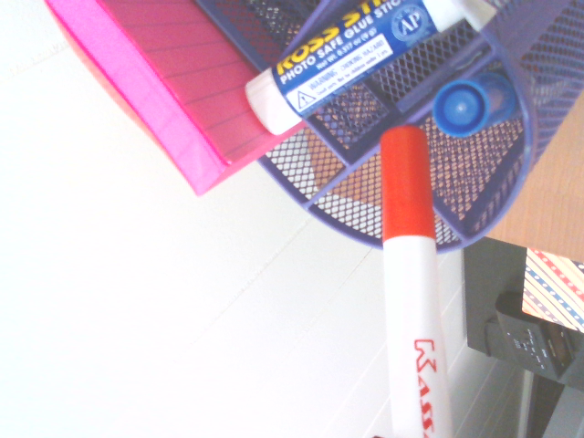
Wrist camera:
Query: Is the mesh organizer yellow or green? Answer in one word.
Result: Purple
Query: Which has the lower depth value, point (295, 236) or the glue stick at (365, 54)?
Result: the glue stick at (365, 54)
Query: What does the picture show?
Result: A purple mesh desk organizer with a glue stick lying on it, next to a bright pink object and a white marker with a red cap.
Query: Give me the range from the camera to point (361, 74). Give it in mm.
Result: about 182 millimetres
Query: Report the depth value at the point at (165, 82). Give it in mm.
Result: about 154 millimetres
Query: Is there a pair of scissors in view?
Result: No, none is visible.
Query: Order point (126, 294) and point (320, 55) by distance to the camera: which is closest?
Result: point (320, 55)
